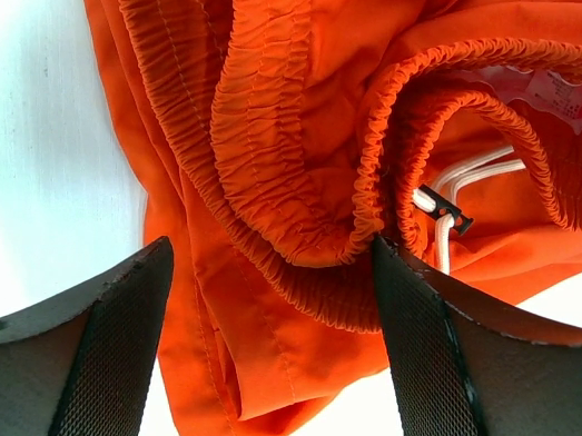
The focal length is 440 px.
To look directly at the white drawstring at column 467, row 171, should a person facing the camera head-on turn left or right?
left
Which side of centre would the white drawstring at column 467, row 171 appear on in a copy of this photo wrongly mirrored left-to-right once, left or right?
left
